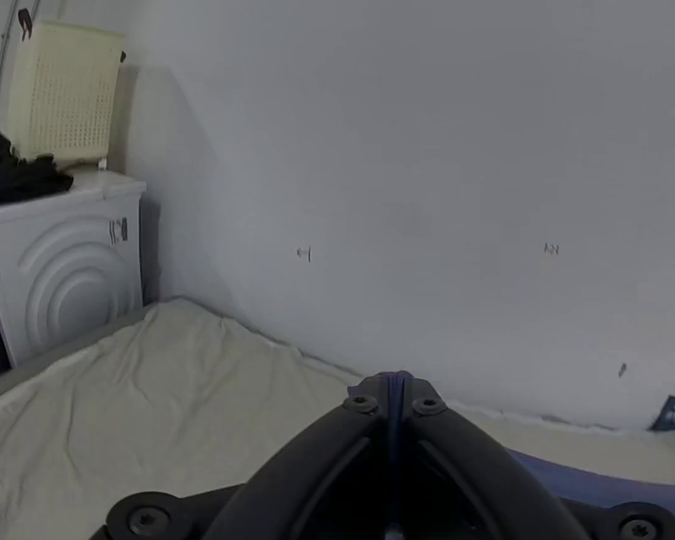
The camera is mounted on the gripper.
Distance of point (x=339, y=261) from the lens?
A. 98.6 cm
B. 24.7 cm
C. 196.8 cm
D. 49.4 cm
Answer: A.
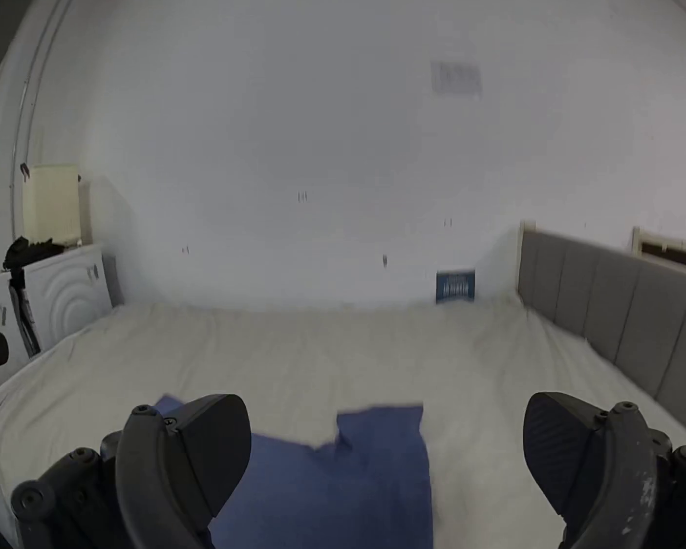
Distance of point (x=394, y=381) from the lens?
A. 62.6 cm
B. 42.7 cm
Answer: A.
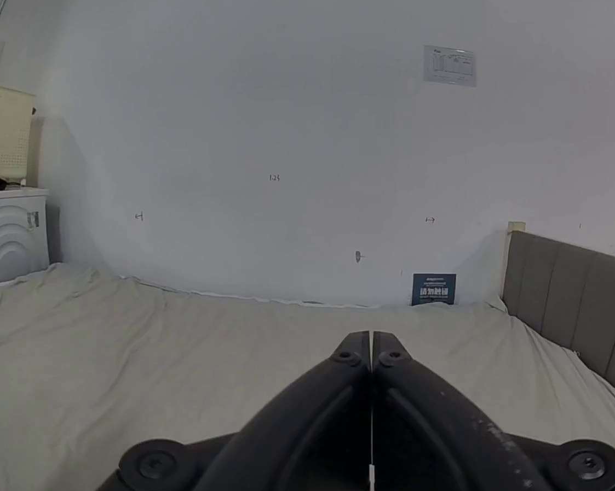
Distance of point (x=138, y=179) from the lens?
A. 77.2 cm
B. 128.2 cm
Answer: B.
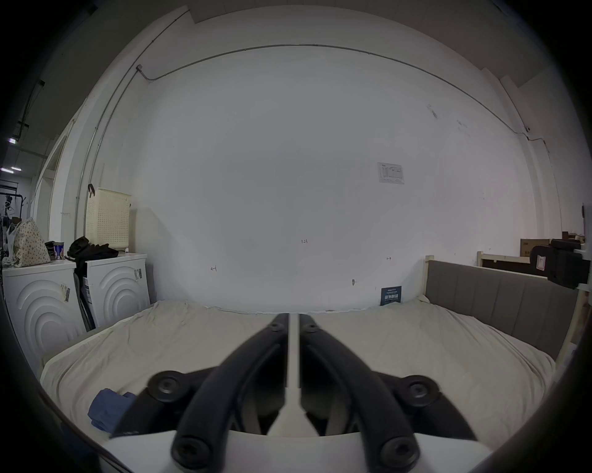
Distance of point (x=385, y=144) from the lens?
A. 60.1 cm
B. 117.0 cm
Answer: B.
